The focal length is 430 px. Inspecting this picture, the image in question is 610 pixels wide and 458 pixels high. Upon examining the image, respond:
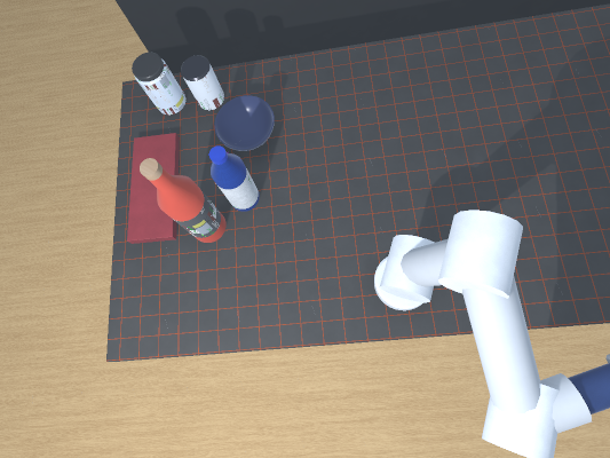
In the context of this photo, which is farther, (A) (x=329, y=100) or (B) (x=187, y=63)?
(A) (x=329, y=100)

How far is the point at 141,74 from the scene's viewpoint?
0.890 metres

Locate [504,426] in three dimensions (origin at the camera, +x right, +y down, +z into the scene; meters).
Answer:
(0.249, 0.248, 0.560)

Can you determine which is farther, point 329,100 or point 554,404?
point 329,100

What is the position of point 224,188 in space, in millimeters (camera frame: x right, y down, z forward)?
(-153, -78, 807)

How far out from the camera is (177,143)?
0.987m

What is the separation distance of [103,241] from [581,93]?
1579mm

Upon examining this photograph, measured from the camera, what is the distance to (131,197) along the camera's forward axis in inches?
37.07

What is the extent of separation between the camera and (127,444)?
55.77 inches

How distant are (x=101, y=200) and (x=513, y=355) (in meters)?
1.604

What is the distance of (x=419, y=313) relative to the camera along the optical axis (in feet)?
2.739

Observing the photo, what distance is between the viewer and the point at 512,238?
0.523 metres

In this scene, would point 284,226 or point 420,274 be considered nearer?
point 420,274

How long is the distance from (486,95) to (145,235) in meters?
0.800

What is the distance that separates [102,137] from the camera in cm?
178.5

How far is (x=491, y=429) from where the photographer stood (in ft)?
1.874

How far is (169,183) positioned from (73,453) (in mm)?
1247
